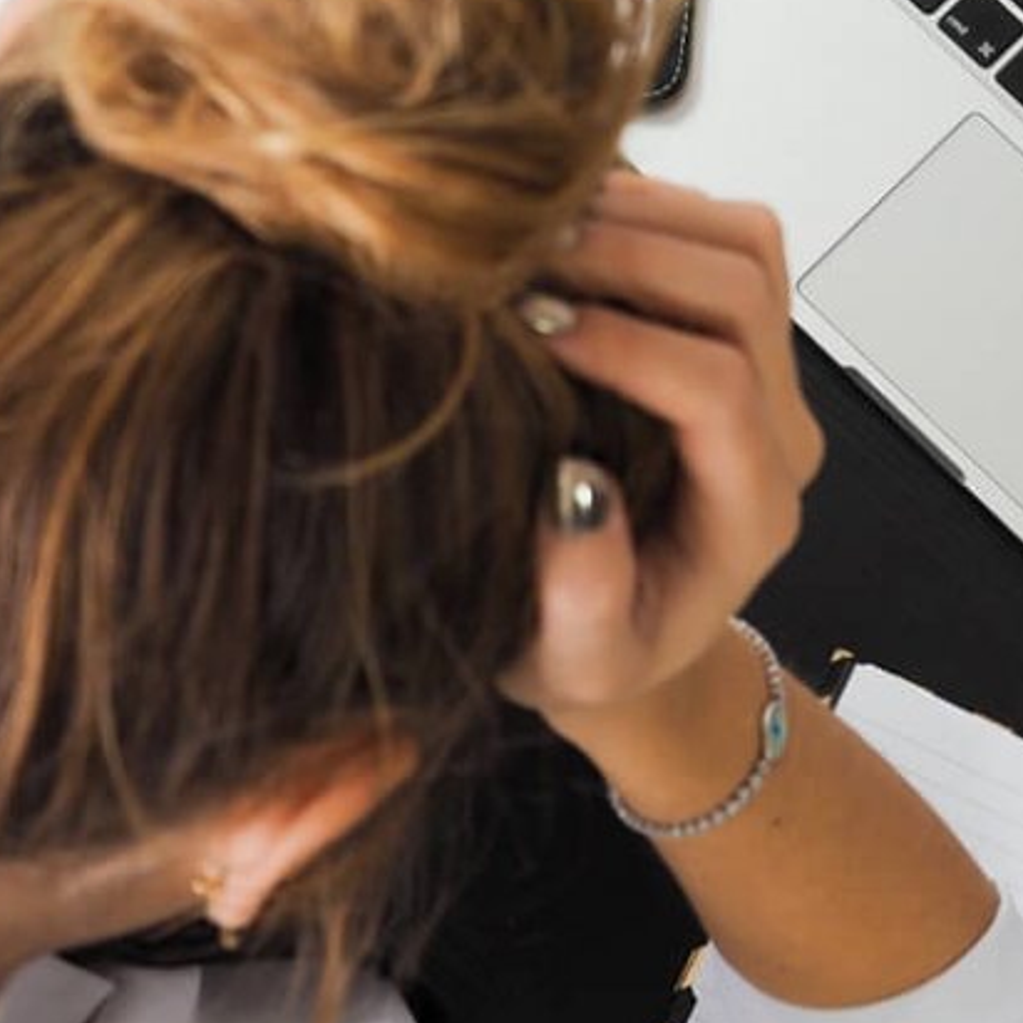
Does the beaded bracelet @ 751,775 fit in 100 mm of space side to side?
Yes
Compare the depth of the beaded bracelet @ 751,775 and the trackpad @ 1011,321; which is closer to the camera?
beaded bracelet
